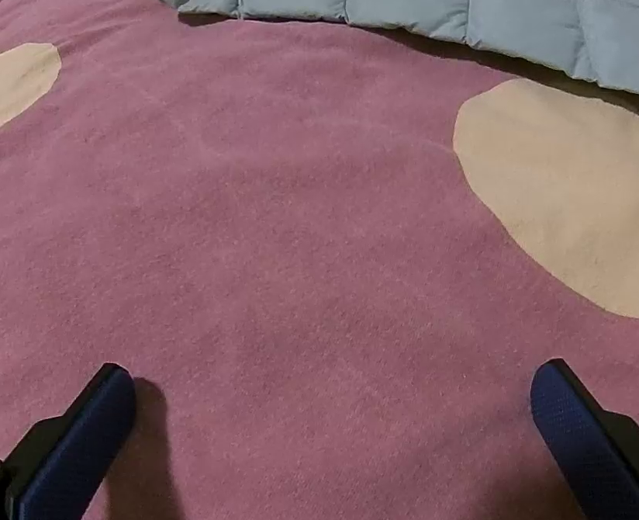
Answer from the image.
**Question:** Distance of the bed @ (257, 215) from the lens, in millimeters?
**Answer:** 141 millimeters

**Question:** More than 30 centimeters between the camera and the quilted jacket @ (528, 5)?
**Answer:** no

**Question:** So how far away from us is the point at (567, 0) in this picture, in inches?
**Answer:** 7.0 inches

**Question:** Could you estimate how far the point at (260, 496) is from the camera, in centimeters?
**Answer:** 9.8 centimeters

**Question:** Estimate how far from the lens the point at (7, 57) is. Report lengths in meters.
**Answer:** 0.231 meters

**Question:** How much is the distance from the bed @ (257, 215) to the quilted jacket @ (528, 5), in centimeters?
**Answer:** 15.0 centimeters

